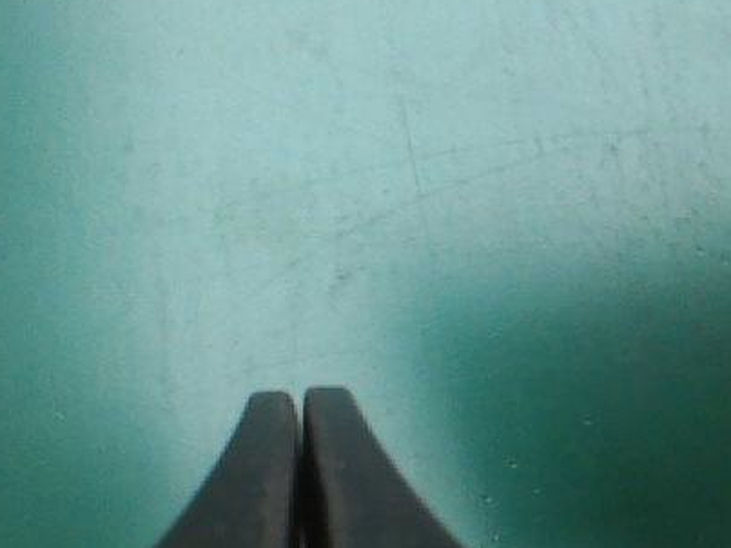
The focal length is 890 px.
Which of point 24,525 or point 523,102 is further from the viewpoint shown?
point 523,102

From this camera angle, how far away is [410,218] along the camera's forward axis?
29.8cm

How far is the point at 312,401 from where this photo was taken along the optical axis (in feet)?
0.376

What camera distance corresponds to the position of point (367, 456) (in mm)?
99

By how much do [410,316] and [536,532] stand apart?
0.076 m

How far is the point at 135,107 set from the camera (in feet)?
0.907

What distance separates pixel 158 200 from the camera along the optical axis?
27.3 cm

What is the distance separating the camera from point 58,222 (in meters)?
0.263

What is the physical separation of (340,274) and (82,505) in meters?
0.103

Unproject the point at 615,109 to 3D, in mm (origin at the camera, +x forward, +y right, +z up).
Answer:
(330, 90, 60)

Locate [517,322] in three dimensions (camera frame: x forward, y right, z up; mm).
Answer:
(303, 50, -16)

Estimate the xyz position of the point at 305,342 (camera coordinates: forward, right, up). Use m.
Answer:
(0.280, -0.019, -0.021)

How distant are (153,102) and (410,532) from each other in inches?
8.72

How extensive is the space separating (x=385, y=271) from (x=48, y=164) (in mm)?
111

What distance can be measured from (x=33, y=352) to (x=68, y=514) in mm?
46

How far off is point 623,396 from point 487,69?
4.73 inches

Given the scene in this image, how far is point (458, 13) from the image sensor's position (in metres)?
0.318

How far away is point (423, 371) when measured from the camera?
290 mm

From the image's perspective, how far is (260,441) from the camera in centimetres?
10.0

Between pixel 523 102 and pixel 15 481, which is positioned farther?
pixel 523 102
